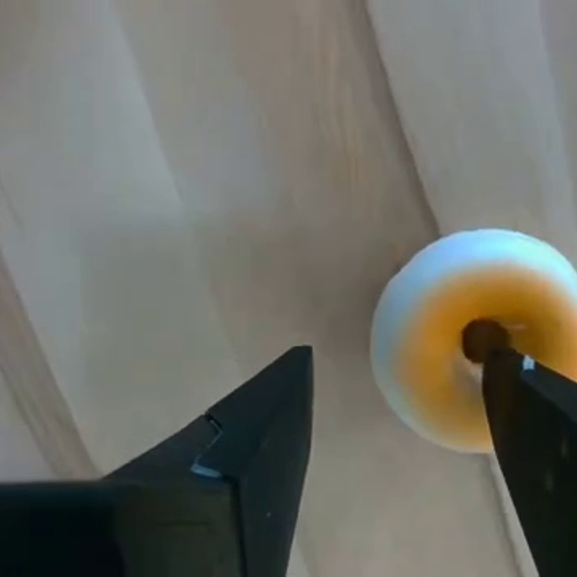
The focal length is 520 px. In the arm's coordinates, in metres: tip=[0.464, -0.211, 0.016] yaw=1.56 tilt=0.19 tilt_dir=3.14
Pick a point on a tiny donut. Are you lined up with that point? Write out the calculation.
Tiny donut: at (486, 340)
Going straight down, the gripper lands at: (409, 372)
Offset right in the picture ≈ 0.017 m
Offset up in the picture ≈ 0.006 m
Picture right, in the arm's axes = (cos(yaw), sin(yaw)) = (cos(1.56), sin(1.56)) = (0.011, 1.000)
Picture up, in the arm's axes = (-sin(yaw), cos(yaw)) = (-1.000, 0.011)
Move = offset right · picture right + offset up · picture up = 0.017 · (0.011, 1.000) + 0.006 · (-1.000, 0.011) = (-0.006, 0.017) m
Goal = tip + move = (0.464, -0.211) + (-0.006, 0.017) = (0.458, -0.194) m
Distance to move = √((-0.006)² + 0.017²) = 0.018 m
Lined up (within 0.02 m)? 0.018 < 0.02, so yes
